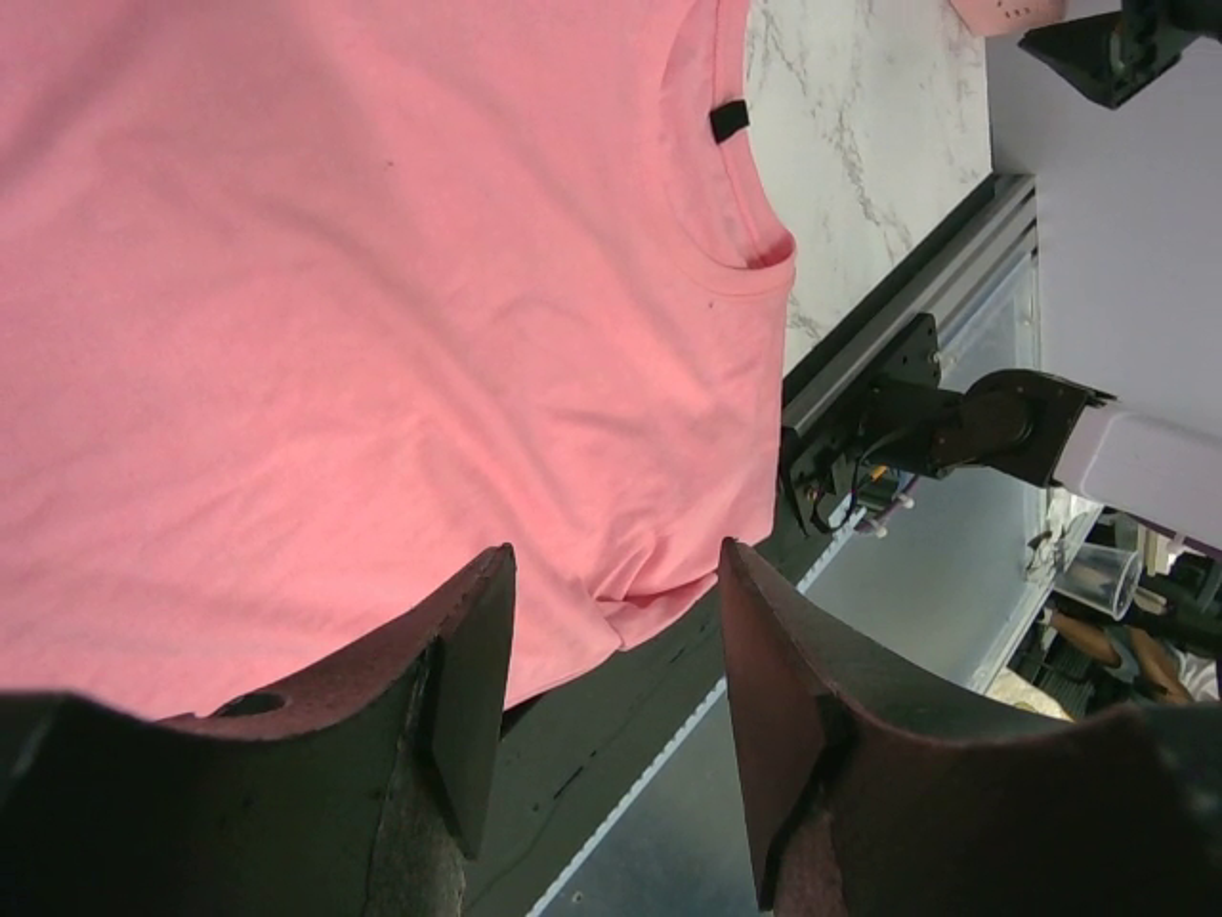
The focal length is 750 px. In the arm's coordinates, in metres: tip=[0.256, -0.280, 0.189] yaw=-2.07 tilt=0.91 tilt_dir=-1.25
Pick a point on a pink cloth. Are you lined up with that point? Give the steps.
Pink cloth: pixel (388, 287)
Going straight down, the gripper lands at: (303, 419)
Offset right in the picture ≈ 0.036 m
Offset up in the picture ≈ 0.047 m
Picture right, in the arm's axes = (cos(yaw), sin(yaw)) = (cos(-2.07), sin(-2.07)) = (-0.479, -0.878)
Picture up, in the arm's axes = (-sin(yaw), cos(yaw)) = (0.878, -0.479)
Move = offset right × picture right + offset up × picture up = 0.036 × (-0.479, -0.878) + 0.047 × (0.878, -0.479) = (0.024, -0.054) m
Goal = tip + move = (0.256, -0.280) + (0.024, -0.054) = (0.280, -0.334) m
Length of the move = √(0.024² + (-0.054)²) = 0.059 m
Lined up (within 0.02 m)? 0.059 ≥ 0.02, so no
